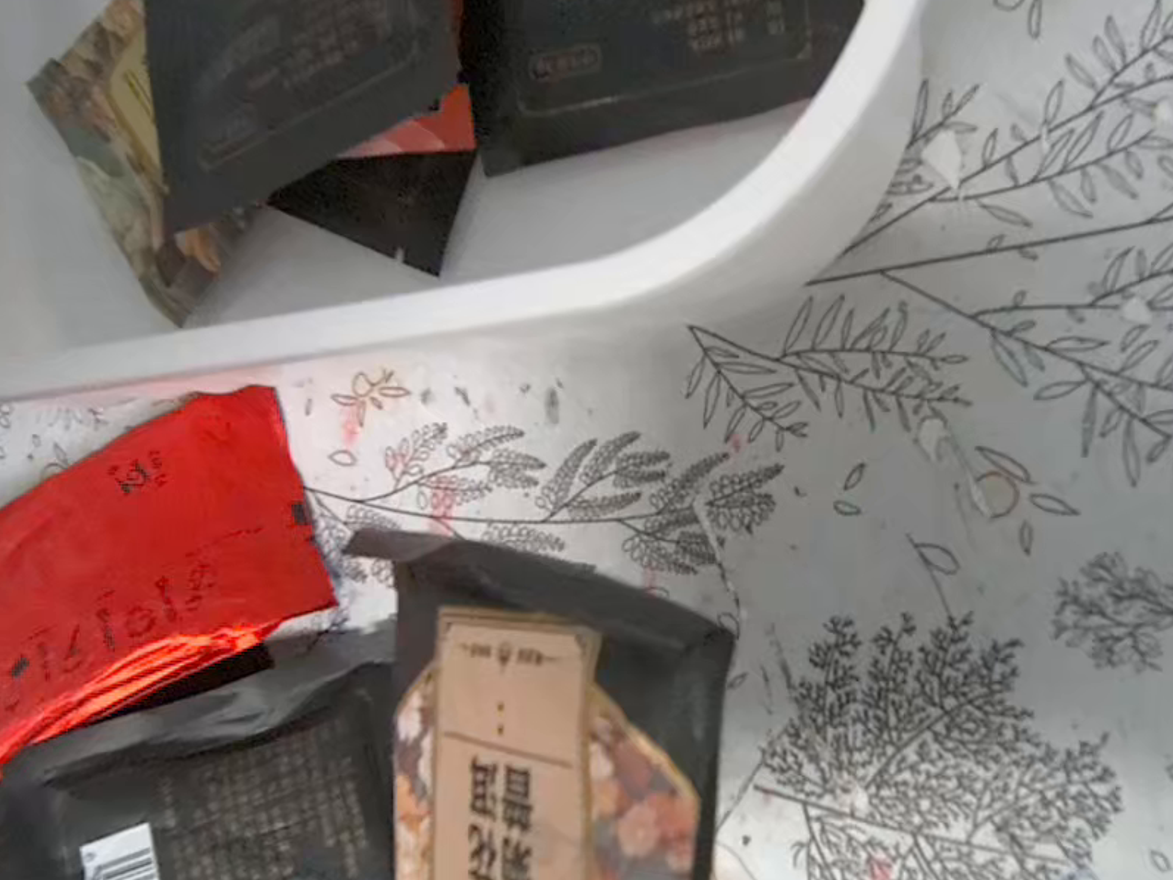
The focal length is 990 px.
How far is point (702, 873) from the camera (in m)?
0.099
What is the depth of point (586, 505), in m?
0.195
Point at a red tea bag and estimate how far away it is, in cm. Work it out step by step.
Position in the image: (142, 570)
Endpoints: (25, 494), (136, 699)
Apparent size = √((136 - 25)² + (699 - 494)²) = 233 px
Physical size ≈ 4.8 cm
Depth = focal length · physical size / apparent size = 990 · 4.8 / 233 = 20.4 cm
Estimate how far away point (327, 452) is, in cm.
21.7
